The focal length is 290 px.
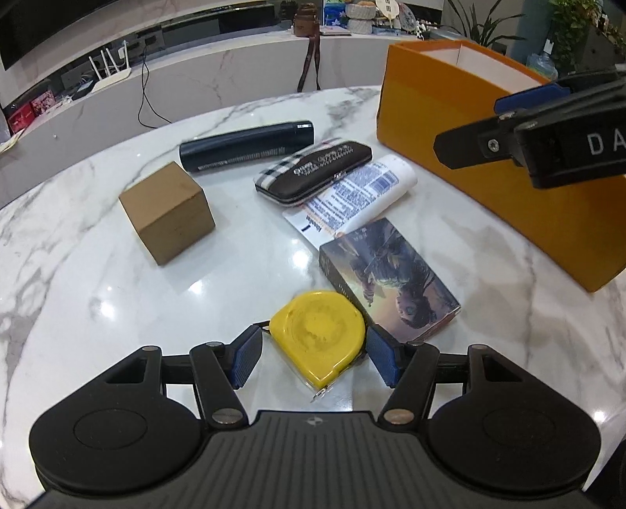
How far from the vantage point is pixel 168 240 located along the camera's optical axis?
197 millimetres

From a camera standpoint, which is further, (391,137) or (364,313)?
(391,137)

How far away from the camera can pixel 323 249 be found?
0.19m

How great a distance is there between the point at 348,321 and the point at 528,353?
0.463 ft

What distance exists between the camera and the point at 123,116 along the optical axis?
954 millimetres

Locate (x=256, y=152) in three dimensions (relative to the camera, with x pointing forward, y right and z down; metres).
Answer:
(0.266, -0.056, -0.106)

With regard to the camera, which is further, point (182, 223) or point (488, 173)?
point (488, 173)

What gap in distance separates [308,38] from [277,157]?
1.09 metres

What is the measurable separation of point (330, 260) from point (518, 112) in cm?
13.8

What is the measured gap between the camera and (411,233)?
22.7cm

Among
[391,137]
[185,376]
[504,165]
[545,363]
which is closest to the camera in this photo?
[185,376]

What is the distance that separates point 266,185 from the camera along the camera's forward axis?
0.23m

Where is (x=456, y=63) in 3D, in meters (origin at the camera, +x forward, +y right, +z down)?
(0.310, 0.204, -0.284)

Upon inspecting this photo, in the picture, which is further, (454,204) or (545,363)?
(454,204)

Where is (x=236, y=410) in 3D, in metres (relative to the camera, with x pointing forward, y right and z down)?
(0.063, -0.019, 0.036)

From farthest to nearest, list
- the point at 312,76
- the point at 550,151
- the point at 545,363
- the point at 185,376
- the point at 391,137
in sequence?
the point at 312,76
the point at 391,137
the point at 545,363
the point at 185,376
the point at 550,151

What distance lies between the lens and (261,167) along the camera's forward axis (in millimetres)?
276

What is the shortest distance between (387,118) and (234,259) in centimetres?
20.6

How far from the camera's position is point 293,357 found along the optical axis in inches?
5.99

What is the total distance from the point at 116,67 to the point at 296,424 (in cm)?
151.6

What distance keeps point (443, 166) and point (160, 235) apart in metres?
0.26

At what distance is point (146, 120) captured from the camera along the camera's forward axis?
102.1 centimetres

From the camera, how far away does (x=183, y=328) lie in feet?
0.60
